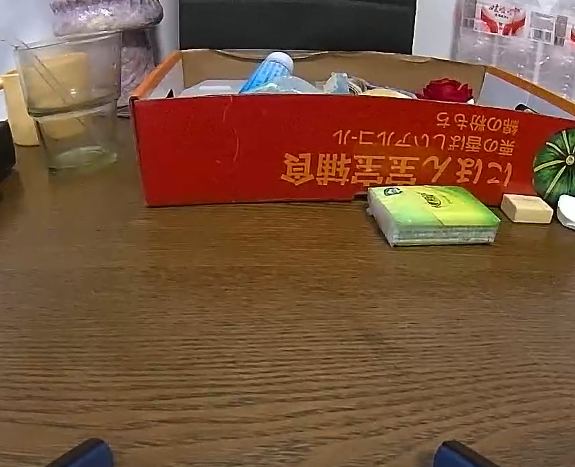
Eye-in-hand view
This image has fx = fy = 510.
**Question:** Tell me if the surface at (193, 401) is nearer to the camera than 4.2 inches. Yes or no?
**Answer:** No

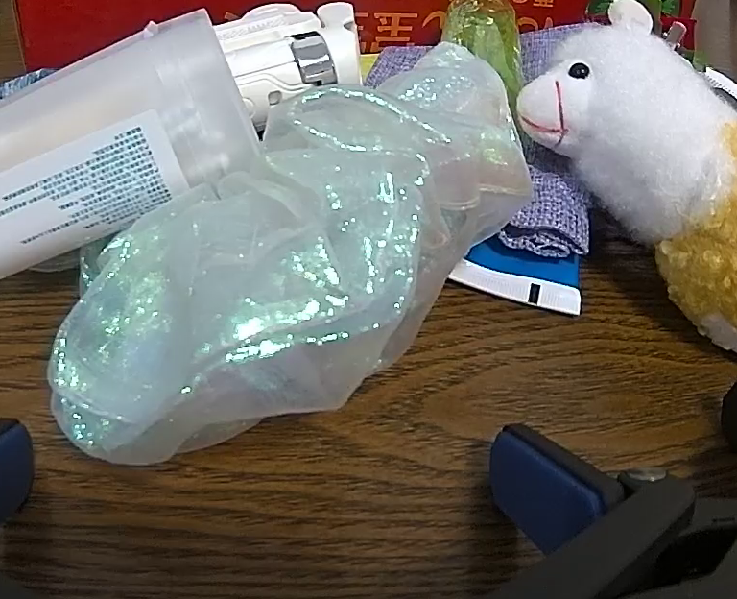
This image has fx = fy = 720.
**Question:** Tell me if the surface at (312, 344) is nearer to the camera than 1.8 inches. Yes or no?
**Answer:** No

